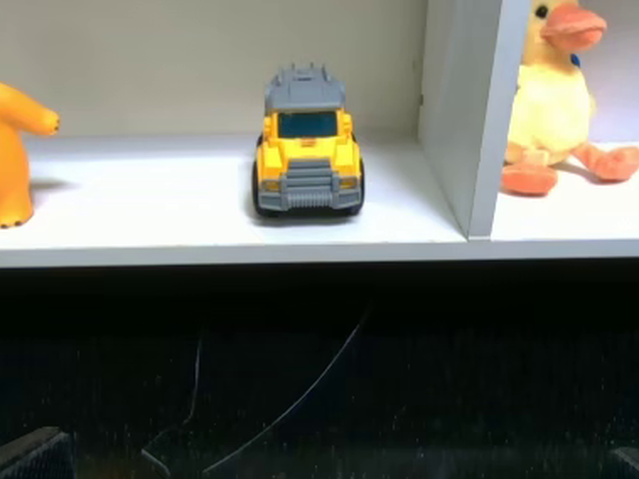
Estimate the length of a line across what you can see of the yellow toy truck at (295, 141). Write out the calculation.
True size ≈ 5.3 cm
Opposite edges: (258, 141), (356, 141)
Size in the image = 356 − 258 = 98 px
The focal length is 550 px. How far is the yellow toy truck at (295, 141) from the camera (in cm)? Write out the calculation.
Depth = focal length × true size / size in the image = 550 × 5.3 / 98 = 29.7 cm
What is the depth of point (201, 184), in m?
0.363
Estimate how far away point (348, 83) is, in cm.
42.7
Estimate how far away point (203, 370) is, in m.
0.354
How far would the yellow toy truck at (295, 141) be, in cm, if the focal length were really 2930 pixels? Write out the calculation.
Depth = focal length × true size / size in the image = 2930 × 5.3 / 98 = 158.5 cm
